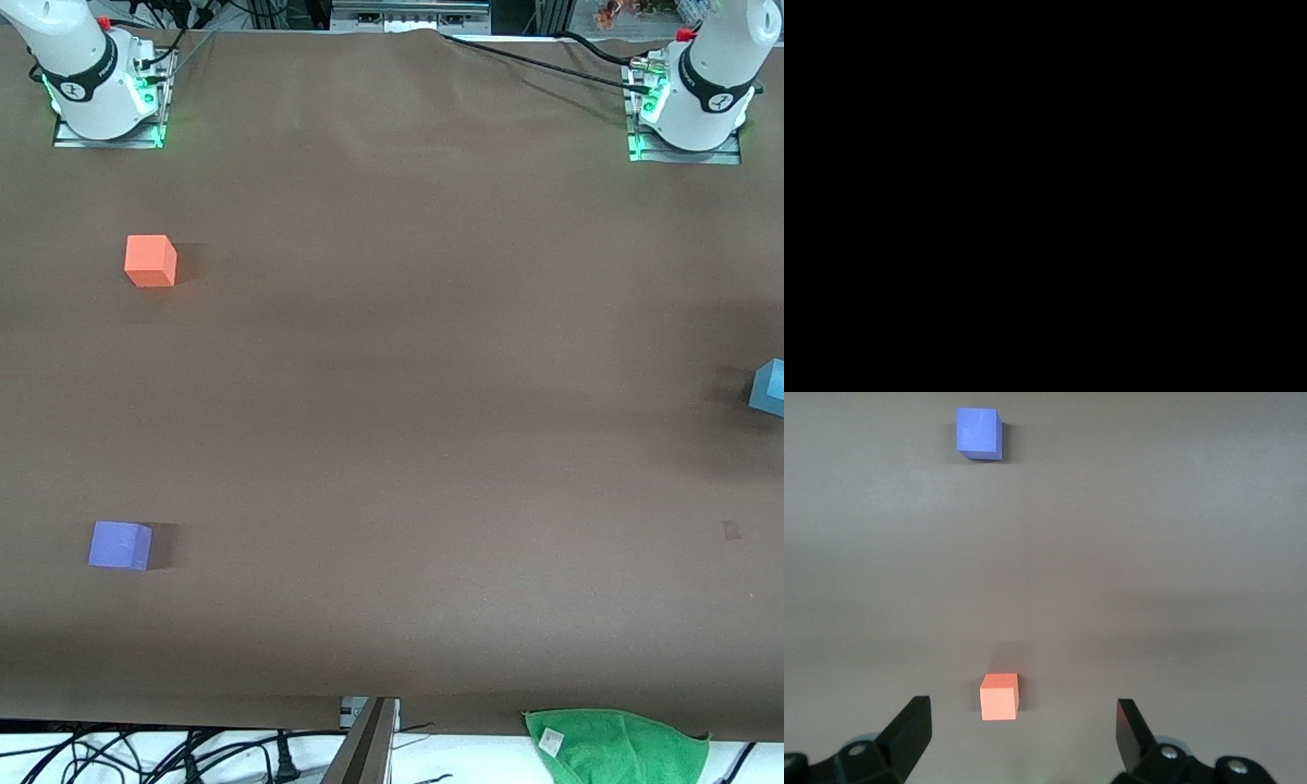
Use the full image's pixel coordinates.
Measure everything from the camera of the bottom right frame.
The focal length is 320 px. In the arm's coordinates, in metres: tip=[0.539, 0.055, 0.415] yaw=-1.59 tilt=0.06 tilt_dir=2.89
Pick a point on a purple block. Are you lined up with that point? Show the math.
Purple block: at (979, 433)
Spot straight below the gripper: (1042, 582)
Gap right in the picture ≈ -0.090 m
Gap up in the picture ≈ 0.238 m
Picture right, in the arm's axes = (cos(yaw), sin(yaw)) = (cos(-1.59), sin(-1.59)) = (-0.019, -1.000)
Picture up, in the arm's axes = (-sin(yaw), cos(yaw)) = (1.000, -0.019)
Move = gap right · picture right + gap up · picture up = -0.090 · (-0.019, -1.000) + 0.238 · (1.000, -0.019) = (0.240, 0.085) m
Goal = tip + move = (0.539, 0.055) + (0.240, 0.085) = (0.779, 0.140) m
Length of the move = √(0.240² + 0.085²) = 0.255 m
Lined up (within 0.02 m)? 0.255 ≥ 0.02, so no
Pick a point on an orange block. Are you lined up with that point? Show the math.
Orange block: at (1000, 696)
Spot straight below the gripper: (1042, 582)
Gap right in the picture ≈ -0.077 m
Gap up in the picture ≈ -0.197 m
Picture right, in the arm's axes = (cos(yaw), sin(yaw)) = (cos(-1.59), sin(-1.59)) = (-0.019, -1.000)
Picture up, in the arm's axes = (-sin(yaw), cos(yaw)) = (1.000, -0.019)
Move = gap right · picture right + gap up · picture up = -0.077 · (-0.019, -1.000) + (-0.197) · (1.000, -0.019) = (-0.196, 0.081) m
Goal = tip + move = (0.539, 0.055) + (-0.196, 0.081) = (0.343, 0.136) m
Length of the move = √((-0.196)² + 0.081²) = 0.212 m
Lined up (within 0.02 m)? 0.212 ≥ 0.02, so no
